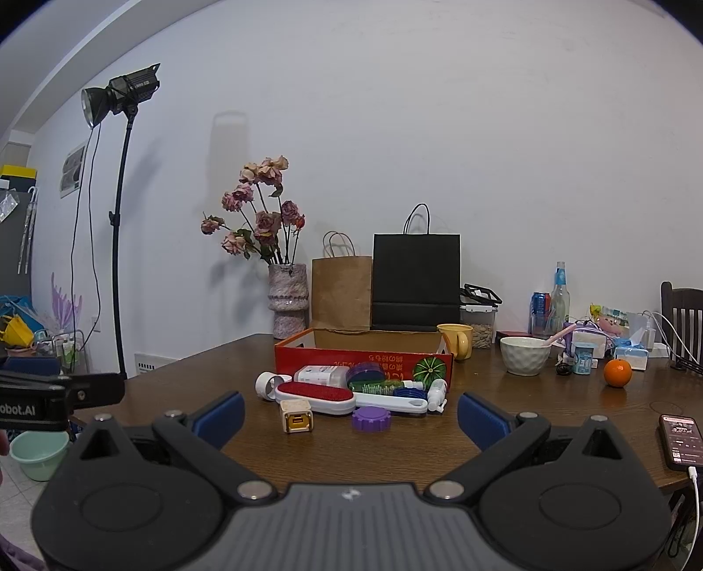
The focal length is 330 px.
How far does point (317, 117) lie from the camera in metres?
1.024

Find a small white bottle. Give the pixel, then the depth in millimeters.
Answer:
[437,393], 486 millimeters

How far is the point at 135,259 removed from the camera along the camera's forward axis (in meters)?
1.307

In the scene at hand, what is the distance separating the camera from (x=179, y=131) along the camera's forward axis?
1175 mm

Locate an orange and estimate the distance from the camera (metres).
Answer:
(616, 372), 0.485 metres

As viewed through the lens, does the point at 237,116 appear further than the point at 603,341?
Yes

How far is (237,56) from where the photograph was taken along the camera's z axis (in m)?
1.068

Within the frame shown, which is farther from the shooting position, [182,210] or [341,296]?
[182,210]

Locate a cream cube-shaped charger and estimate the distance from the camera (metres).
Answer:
(297, 415), 0.409 metres

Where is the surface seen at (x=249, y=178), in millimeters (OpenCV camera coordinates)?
(-309, -412, 878)

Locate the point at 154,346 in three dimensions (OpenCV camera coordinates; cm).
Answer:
(-93.2, 13.7, 133.0)

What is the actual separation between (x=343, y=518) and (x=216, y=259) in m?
1.287

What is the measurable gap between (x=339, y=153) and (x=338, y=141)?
1.93 inches

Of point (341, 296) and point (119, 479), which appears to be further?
point (341, 296)

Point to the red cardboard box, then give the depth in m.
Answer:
(365, 359), 0.573 m

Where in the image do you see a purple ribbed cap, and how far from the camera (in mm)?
(371, 418), 419 mm

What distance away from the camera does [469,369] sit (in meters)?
0.689

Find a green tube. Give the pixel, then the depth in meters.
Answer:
(380,387), 0.519 meters

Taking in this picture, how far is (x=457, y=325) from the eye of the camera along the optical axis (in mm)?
839

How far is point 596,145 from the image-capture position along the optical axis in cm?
79.1

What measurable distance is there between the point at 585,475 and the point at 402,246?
2.954 ft

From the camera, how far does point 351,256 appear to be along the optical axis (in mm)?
1011

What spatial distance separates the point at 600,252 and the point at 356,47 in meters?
1.171
